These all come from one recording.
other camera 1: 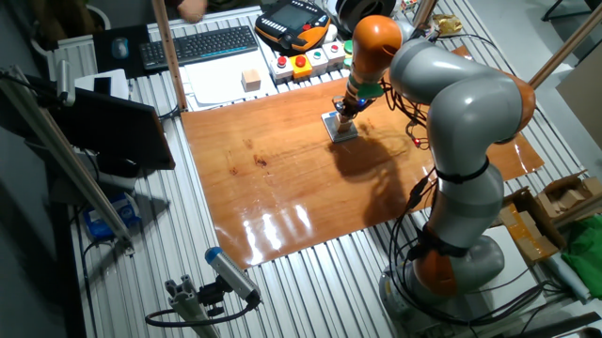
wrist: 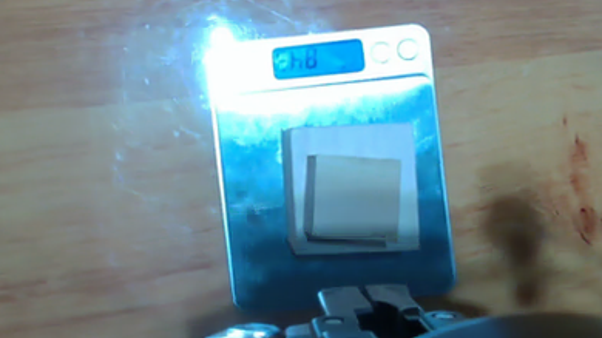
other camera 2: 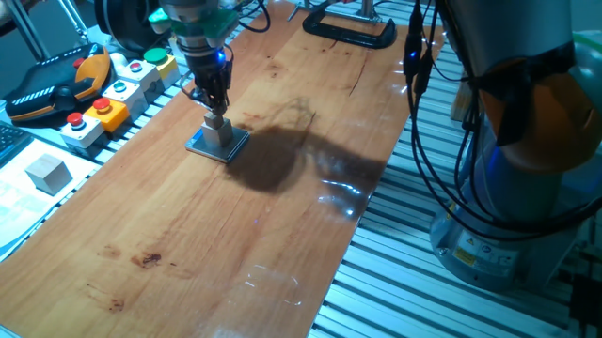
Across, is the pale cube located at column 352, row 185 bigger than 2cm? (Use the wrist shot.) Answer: yep
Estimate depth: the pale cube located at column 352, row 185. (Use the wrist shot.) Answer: approx. 24.5cm
